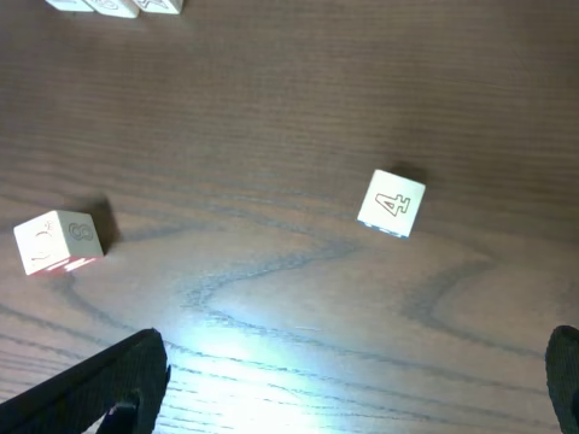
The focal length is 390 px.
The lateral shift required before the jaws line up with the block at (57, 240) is 0.174 meters to the left.
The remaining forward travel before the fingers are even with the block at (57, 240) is 0.130 meters.
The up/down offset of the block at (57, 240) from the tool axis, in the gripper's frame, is 0.038 meters down.
